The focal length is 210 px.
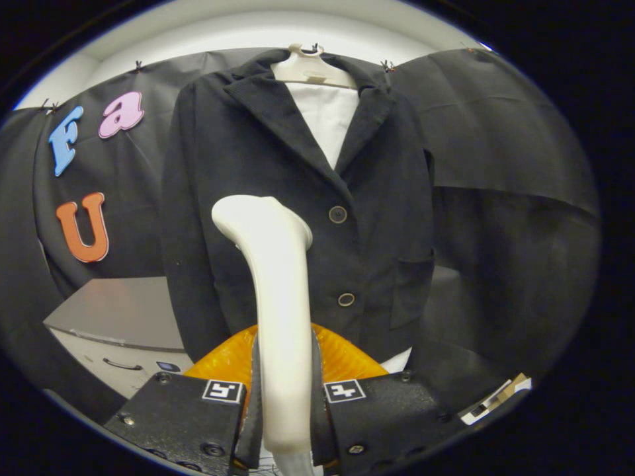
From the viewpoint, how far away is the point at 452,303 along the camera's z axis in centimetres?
74.7

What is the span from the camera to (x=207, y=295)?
0.747 ft

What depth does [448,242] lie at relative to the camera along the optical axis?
0.766 meters

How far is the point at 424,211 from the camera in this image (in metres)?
0.309

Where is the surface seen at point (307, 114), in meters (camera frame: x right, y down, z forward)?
(-0.007, -0.188, 0.238)

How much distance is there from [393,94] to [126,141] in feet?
2.639

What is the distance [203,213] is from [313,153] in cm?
14.7

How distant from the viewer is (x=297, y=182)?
23.8cm

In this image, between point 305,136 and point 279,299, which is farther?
point 305,136

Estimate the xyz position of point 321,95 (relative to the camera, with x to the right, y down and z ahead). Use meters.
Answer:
(0.015, -0.231, 0.236)

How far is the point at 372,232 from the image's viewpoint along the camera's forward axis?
0.927 ft

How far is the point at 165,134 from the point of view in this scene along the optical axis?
484mm

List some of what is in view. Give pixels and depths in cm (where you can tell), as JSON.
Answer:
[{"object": "white garment steamer", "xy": [275, 277]}, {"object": "grey cabinet", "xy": [124, 317], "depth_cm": 24.8}, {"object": "dark jacket", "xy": [256, 158], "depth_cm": 21.8}, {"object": "white hanger", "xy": [313, 69]}]

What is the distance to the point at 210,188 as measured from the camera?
0.681 ft

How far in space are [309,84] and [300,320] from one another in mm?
329

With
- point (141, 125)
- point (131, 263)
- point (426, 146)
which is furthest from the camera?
point (131, 263)

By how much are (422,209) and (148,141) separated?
2.629 feet

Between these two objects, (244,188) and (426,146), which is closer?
(244,188)
